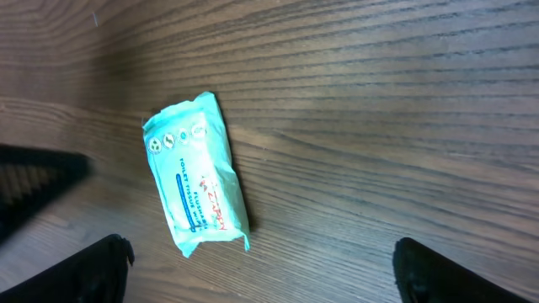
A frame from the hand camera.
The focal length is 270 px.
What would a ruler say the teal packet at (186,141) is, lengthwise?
I'd put the teal packet at (186,141) at 11.2 centimeters.
